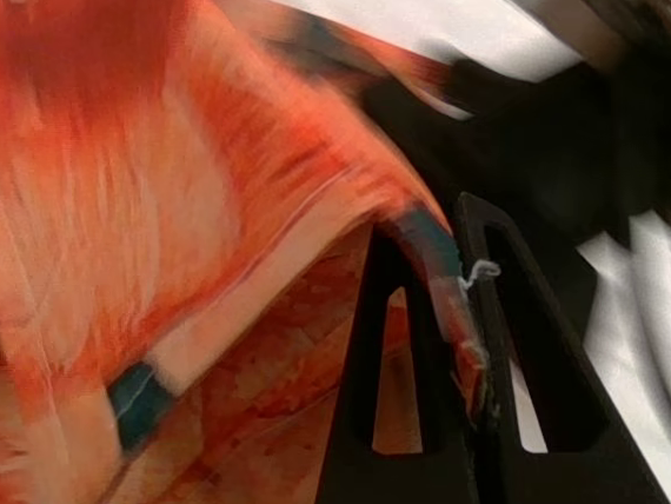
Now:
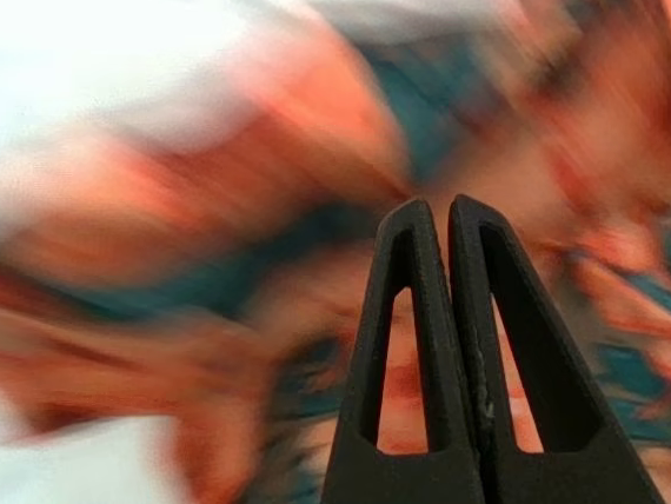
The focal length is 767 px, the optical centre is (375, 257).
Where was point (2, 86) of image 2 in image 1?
out of view
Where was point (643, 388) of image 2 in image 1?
out of view
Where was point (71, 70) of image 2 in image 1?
out of view
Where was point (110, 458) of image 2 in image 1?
out of view
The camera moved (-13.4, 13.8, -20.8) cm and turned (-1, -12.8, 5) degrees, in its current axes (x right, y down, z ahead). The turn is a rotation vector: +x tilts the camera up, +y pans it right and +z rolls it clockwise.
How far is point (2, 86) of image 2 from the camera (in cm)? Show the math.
In image 1: out of view, so can't triangulate
Estimated depth ≈ 55.0 cm
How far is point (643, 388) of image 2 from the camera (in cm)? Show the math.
In image 1: out of view, so can't triangulate
Estimated depth ≈ 53.7 cm
